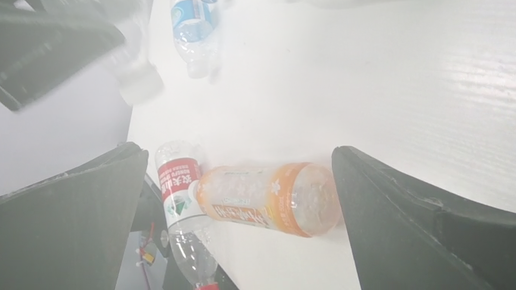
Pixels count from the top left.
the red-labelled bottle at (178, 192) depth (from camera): 451 mm
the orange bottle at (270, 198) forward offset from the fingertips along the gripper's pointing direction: 40 mm
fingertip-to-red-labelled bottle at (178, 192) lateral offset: 88 mm left
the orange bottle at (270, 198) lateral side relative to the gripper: right
